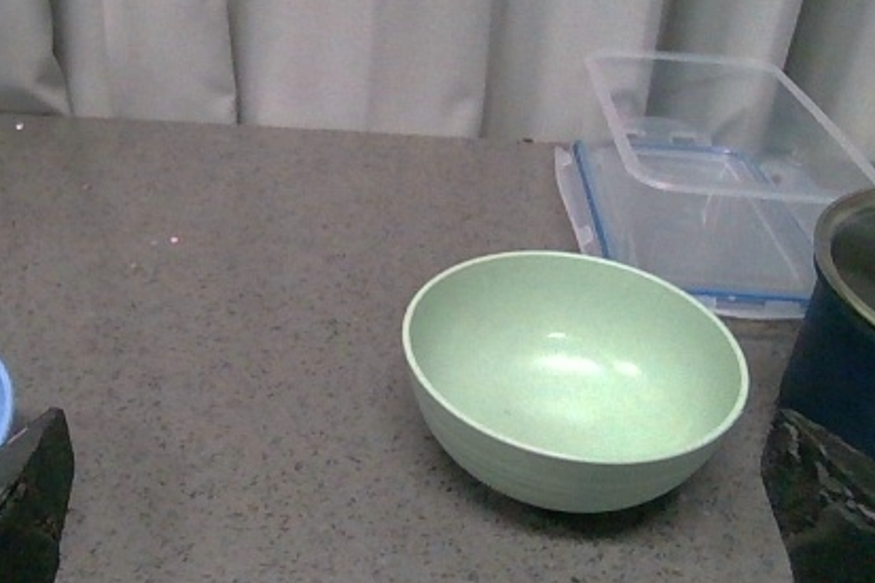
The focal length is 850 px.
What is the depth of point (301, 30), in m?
0.636
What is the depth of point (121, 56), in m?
0.661
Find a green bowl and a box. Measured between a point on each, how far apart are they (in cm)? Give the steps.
Green bowl: at (577, 380), depth ~ 39.6 cm
Box: at (685, 204), depth ~ 43.8 cm
Gap across the image ~ 10.9 cm
Depth gap = 43.8 - 39.6 = 4.2 cm
Total distance = sqrt(gap across the image**2 + depth gap**2) = sqrt(10.9**2 + 4.2**2) = 11.7 cm
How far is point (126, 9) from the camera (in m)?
0.637
